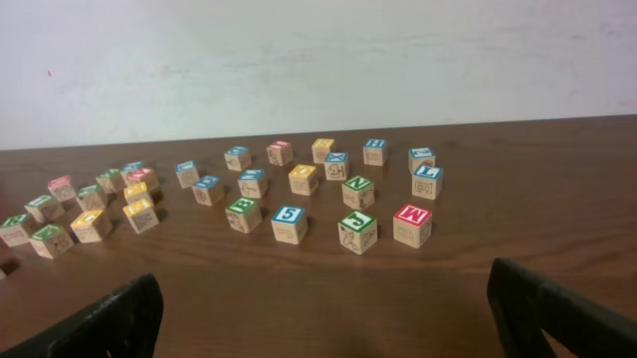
the surface at 531,47 camera range: 50.1cm
the surface at 612,182 observed depth: 38.4cm
range the surface at 555,42 to the surface at 531,47: 3.3cm
the surface at 206,334 camera distance: 28.2cm
